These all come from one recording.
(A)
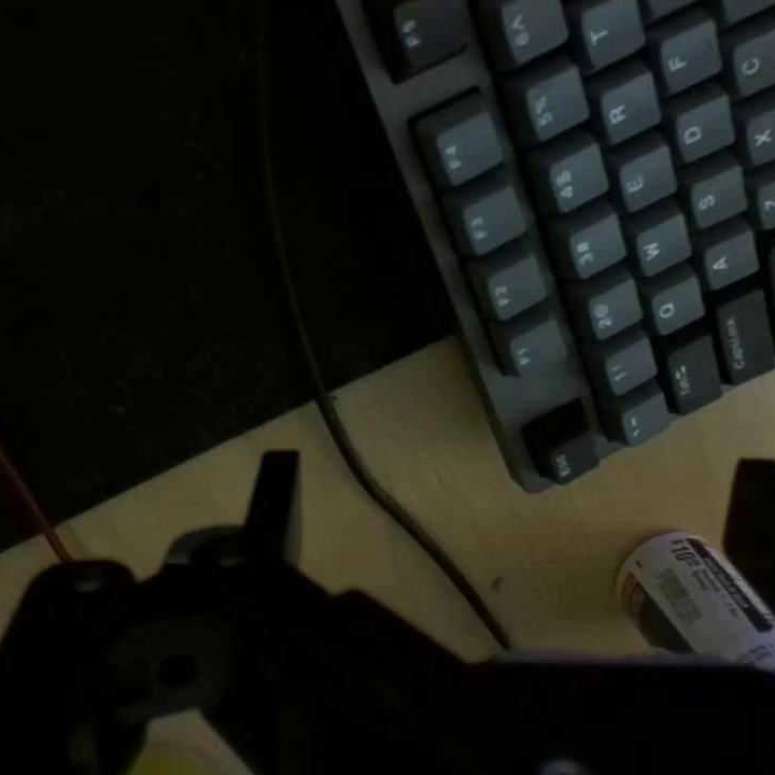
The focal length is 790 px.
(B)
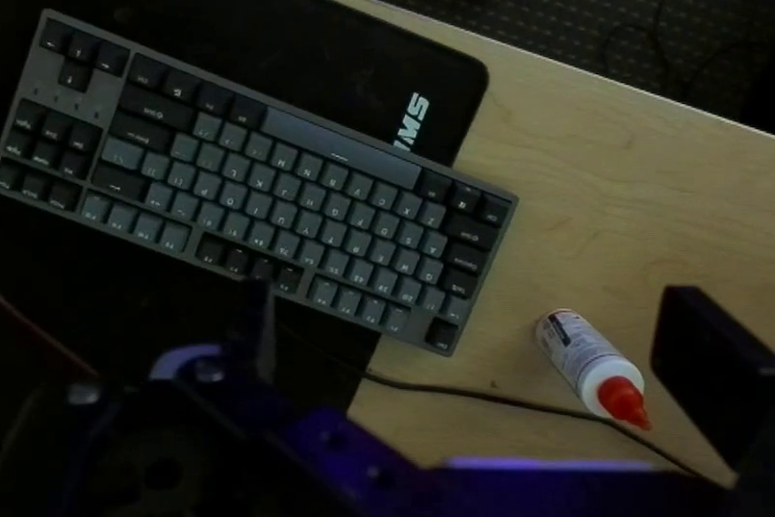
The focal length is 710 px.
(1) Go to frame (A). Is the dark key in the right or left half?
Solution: Right.
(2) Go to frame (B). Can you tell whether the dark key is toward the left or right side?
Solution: Left.
